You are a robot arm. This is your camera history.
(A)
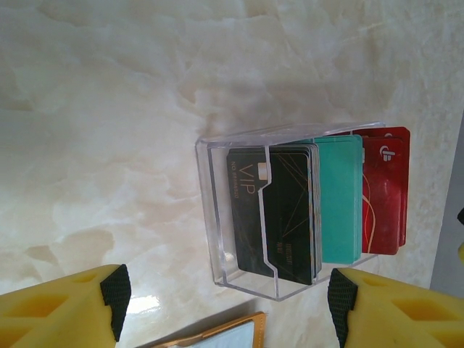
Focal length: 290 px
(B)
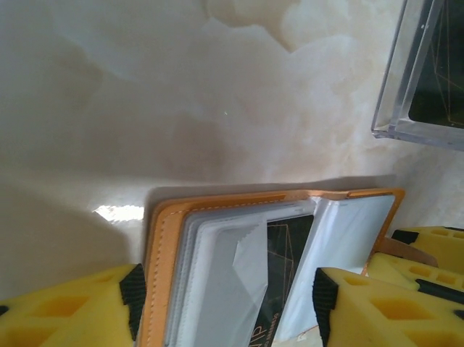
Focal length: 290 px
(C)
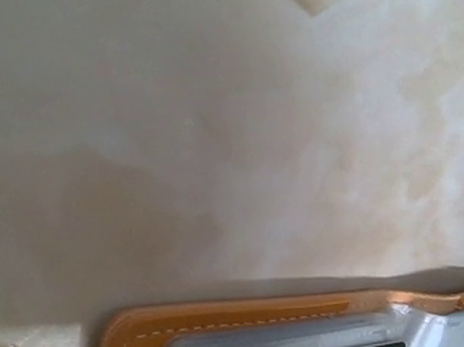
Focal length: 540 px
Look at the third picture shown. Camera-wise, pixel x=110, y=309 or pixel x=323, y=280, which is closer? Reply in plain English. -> That would be pixel x=110, y=309.
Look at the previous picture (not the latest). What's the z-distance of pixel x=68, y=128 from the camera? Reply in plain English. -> It's roughly 7.2 centimeters from the lens.
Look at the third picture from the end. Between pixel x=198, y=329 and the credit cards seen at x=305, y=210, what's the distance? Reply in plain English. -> Looks like 11.7 centimeters.
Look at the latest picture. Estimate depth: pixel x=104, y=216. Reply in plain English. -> Around 8.1 centimeters.
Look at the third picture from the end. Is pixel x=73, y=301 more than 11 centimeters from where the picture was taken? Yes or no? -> no
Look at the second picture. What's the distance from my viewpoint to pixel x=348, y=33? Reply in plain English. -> Estimated at 11.2 centimeters.
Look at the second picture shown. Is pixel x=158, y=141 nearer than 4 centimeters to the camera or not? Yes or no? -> no
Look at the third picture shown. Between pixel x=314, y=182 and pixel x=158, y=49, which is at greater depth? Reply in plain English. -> Pixel x=314, y=182 is more distant.
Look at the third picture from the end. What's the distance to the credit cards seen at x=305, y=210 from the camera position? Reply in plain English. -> Maybe 16.8 centimeters.
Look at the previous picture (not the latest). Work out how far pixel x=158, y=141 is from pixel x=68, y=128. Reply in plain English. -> That's roughly 2.5 centimeters.
